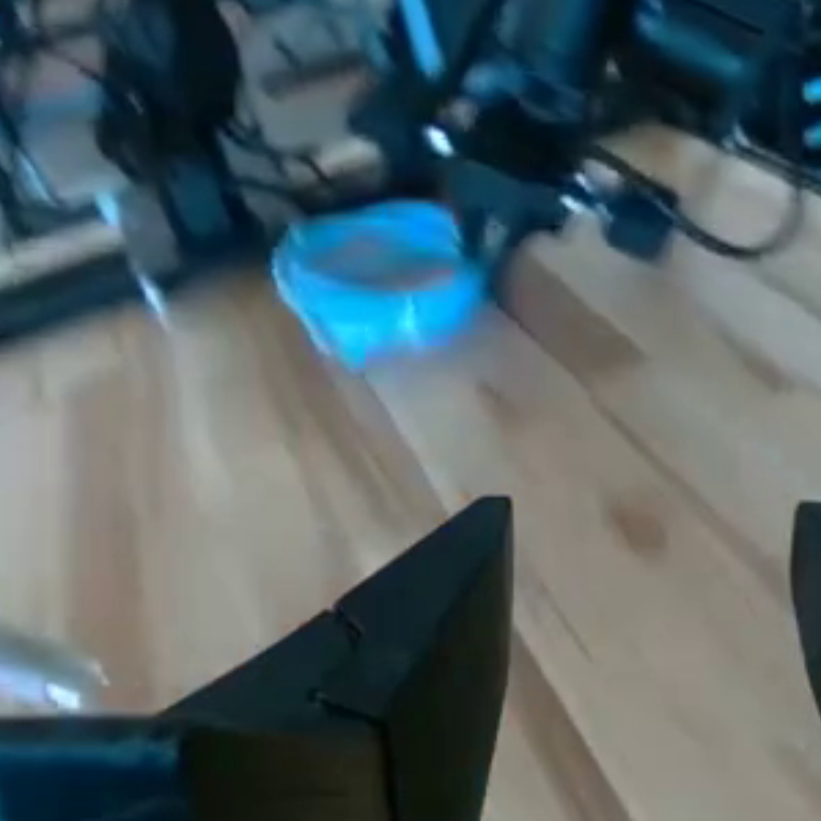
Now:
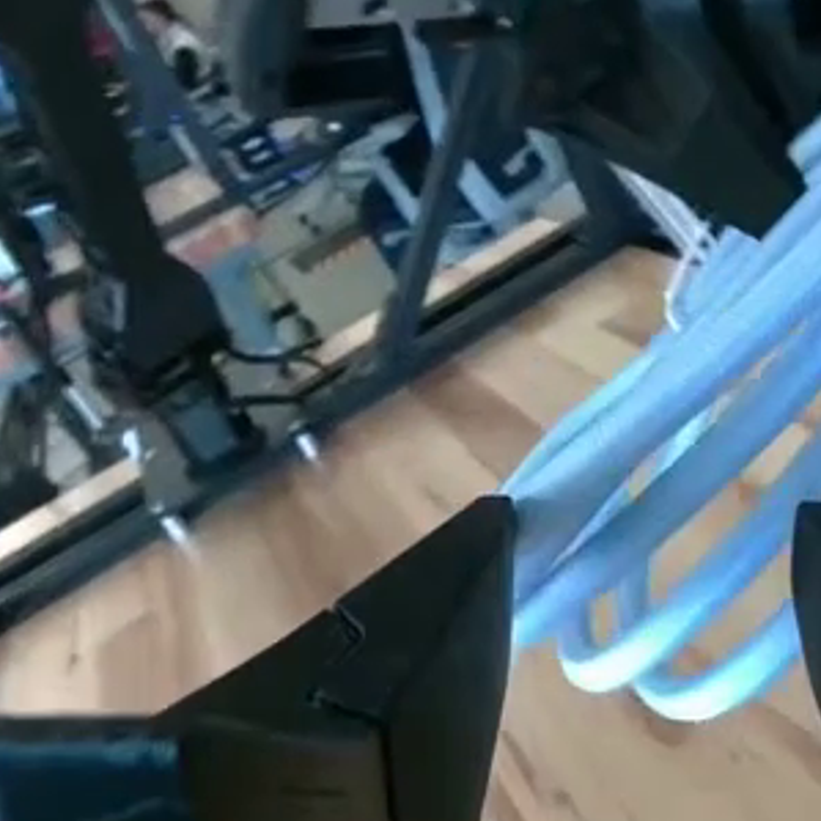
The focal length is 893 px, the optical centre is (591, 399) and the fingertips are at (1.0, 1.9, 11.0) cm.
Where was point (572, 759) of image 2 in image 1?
[552, 546]
